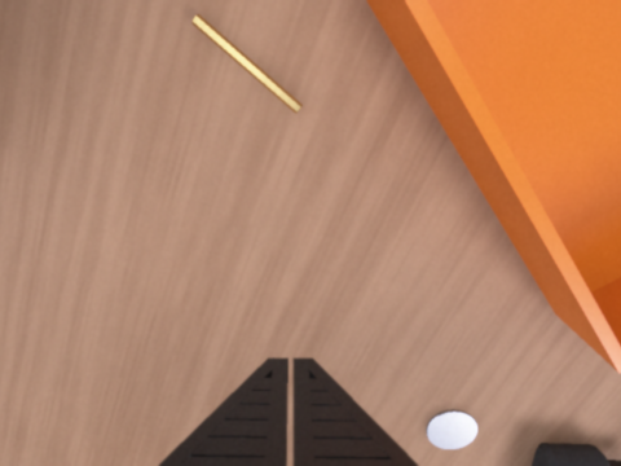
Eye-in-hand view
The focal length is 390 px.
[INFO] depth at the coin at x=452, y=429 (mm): 196
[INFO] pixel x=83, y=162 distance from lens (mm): 150
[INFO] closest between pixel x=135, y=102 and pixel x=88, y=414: pixel x=135, y=102
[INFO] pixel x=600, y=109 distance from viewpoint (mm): 143
